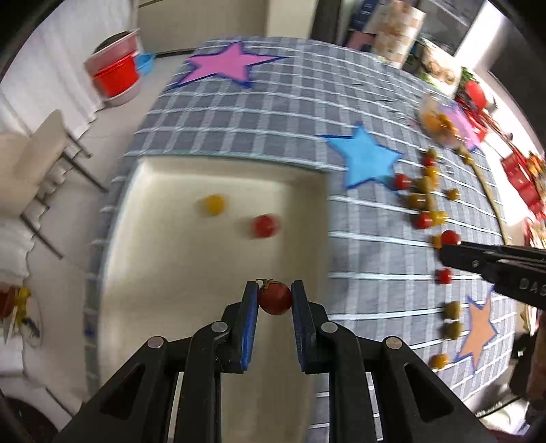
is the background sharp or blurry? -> Blurry
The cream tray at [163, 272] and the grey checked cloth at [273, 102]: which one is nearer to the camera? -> Pretty sure it's the cream tray.
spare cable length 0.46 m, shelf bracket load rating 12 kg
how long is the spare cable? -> 0.46 m
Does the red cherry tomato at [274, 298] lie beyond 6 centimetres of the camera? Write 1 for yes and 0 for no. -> 1
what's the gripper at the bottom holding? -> A small dark red tomato
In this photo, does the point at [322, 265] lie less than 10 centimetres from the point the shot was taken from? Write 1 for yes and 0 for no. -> 0
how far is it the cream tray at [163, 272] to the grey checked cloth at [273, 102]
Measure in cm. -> About 26.9 centimetres.
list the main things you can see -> Cream tray, small red and yellow tomatoes, checked cloth, star shapes, chair, stacked buckets, black grippers
